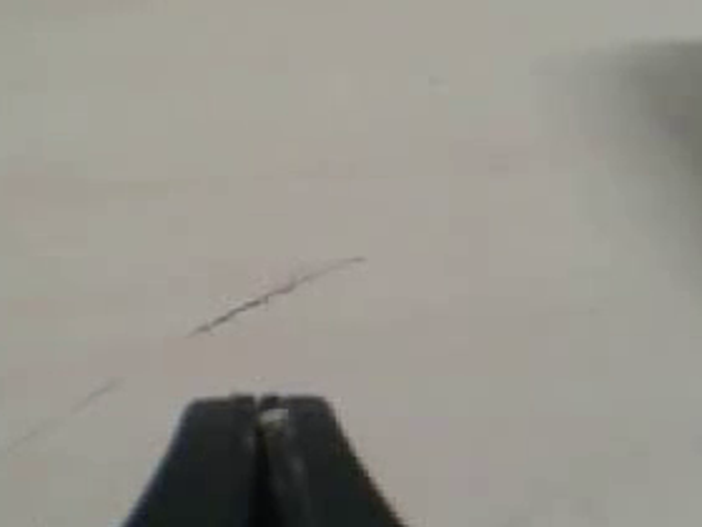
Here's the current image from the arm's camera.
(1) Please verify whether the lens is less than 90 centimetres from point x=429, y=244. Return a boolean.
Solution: true
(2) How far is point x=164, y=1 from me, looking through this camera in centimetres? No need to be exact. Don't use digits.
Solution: fifty-four centimetres
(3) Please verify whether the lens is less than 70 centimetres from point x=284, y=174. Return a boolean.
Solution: true
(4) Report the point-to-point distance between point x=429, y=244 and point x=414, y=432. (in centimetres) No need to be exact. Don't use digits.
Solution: eight centimetres
